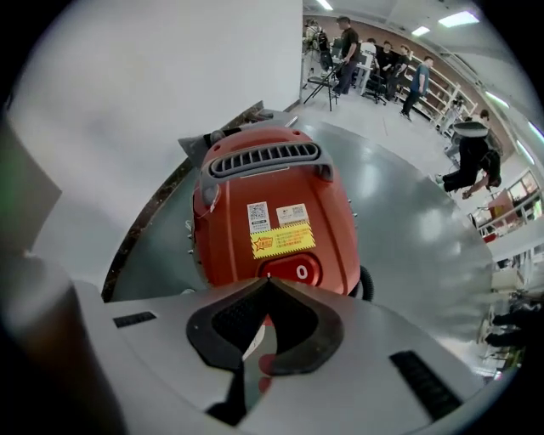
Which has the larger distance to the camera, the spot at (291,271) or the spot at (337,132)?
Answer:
The spot at (337,132).
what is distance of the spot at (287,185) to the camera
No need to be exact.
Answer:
14 cm.
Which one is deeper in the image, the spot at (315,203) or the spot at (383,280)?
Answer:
The spot at (383,280).
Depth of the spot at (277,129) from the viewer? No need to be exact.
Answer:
17 cm.
